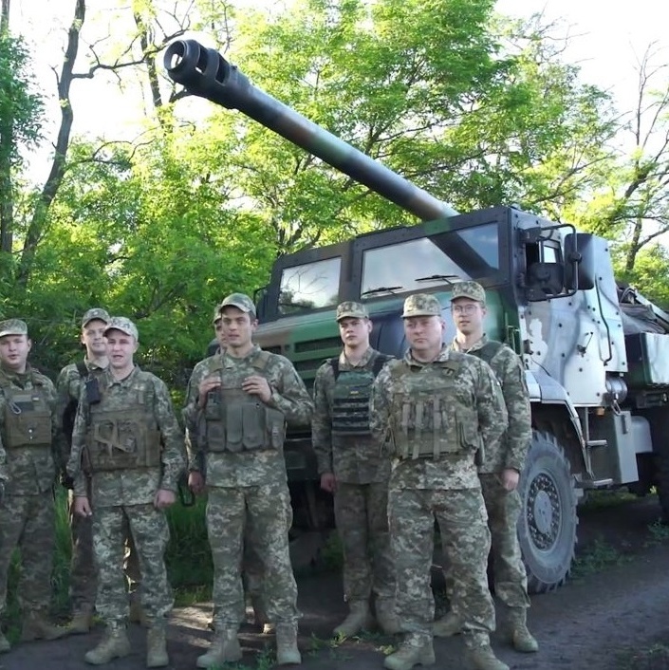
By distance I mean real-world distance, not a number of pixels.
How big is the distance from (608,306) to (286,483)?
339cm

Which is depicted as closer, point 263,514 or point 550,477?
point 263,514

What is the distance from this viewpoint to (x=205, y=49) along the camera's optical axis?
472 cm

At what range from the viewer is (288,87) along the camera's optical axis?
11.7 meters

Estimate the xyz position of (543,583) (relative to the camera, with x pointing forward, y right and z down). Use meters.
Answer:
(5.27, 1.21, 1.44)

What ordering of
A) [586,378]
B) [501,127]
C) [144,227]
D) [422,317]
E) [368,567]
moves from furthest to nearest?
[501,127], [144,227], [586,378], [368,567], [422,317]

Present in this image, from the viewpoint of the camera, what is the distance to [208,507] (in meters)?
4.16

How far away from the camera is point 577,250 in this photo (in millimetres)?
5484

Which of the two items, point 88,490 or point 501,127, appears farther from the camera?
point 501,127

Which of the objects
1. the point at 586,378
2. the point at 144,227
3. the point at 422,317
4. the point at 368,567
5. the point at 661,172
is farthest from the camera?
the point at 661,172

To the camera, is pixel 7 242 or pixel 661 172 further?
pixel 661 172

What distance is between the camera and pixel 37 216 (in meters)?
8.79

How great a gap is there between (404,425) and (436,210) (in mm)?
2634

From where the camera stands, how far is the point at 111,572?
4.19m

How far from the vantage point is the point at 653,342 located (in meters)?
7.07

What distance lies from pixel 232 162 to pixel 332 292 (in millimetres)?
5408

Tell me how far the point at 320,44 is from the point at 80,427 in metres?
8.71

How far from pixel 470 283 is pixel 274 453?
1250mm

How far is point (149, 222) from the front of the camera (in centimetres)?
952

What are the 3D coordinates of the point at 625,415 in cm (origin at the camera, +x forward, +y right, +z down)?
(658, 211, 58)

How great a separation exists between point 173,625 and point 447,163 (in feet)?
29.8

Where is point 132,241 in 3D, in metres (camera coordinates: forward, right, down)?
(8.54, -1.90, -0.88)

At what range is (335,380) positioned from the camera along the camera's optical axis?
15.4 ft
